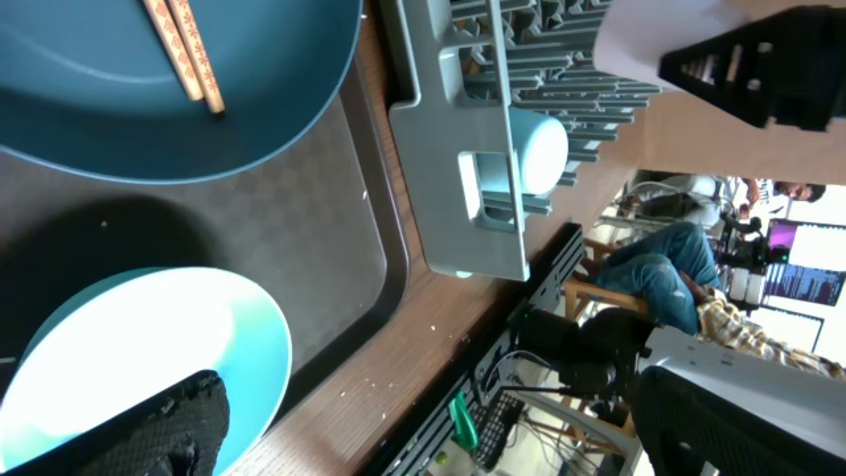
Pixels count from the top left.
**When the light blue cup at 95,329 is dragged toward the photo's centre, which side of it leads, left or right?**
right

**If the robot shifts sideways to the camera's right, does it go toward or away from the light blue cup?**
away from

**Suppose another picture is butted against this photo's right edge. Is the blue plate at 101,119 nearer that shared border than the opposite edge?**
no

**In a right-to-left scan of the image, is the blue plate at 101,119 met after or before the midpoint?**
after

